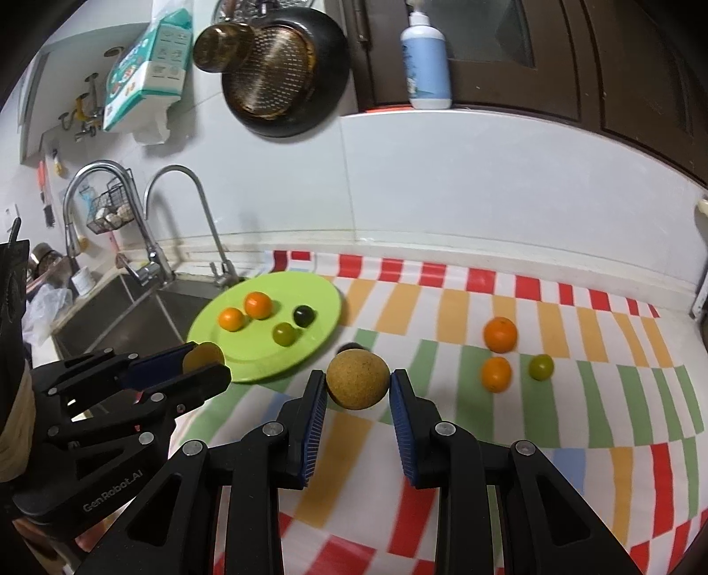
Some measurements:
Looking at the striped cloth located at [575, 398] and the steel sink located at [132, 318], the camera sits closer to the striped cloth.
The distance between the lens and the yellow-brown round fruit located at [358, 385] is 108 millimeters.
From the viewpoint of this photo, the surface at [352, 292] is 405 millimeters away.
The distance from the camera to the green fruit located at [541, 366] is 227 millimeters.
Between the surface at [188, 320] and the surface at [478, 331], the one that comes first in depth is the surface at [478, 331].
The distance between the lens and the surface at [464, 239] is 382 millimeters.
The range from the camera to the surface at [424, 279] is 406 millimeters.
